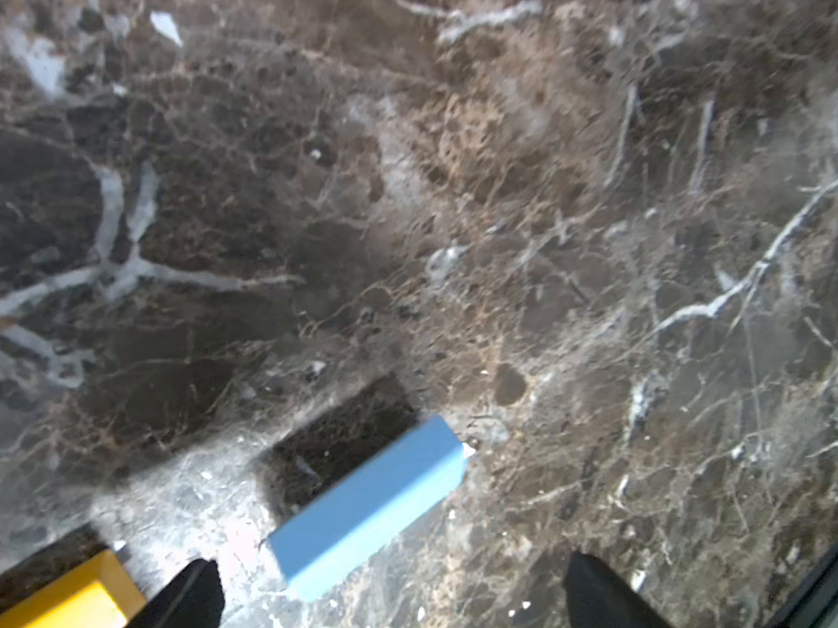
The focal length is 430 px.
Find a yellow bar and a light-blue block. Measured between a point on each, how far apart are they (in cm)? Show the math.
Yellow bar: at (54, 615), depth ~ 9.9 cm
Light-blue block: at (369, 505), depth ~ 11.7 cm
Offset across the image ~ 7.5 cm
Depth offset = 11.7 - 9.9 = 1.8 cm
Total distance = sqrt(offset across the image**2 + depth offset**2) = sqrt(7.5**2 + 1.8**2) = 7.7 cm
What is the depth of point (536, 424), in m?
0.175
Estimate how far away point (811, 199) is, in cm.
24.2
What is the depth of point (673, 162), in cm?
19.1
